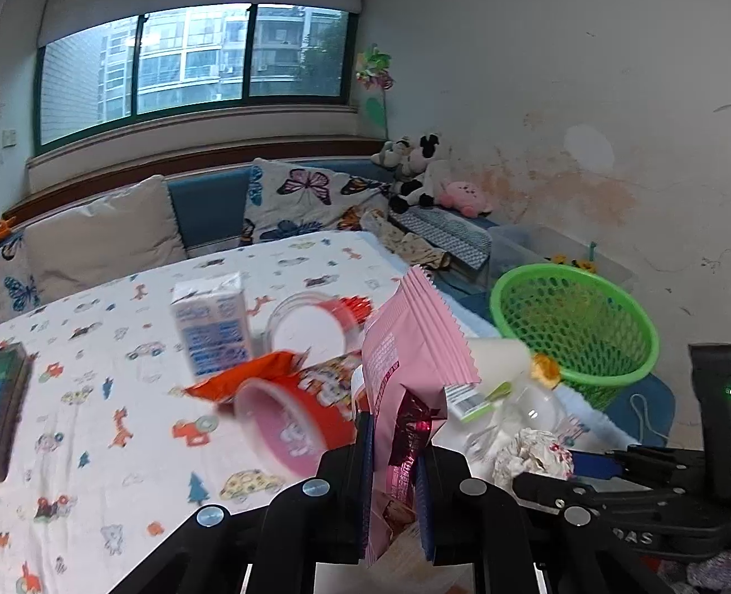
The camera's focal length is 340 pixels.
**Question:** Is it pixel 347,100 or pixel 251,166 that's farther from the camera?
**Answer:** Pixel 347,100.

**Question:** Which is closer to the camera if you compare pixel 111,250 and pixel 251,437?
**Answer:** Pixel 251,437.

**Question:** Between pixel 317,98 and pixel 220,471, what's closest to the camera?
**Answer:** Pixel 220,471.

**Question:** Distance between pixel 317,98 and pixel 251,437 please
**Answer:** 2.22 m.

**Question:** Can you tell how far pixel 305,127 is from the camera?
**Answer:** 1.89 m.

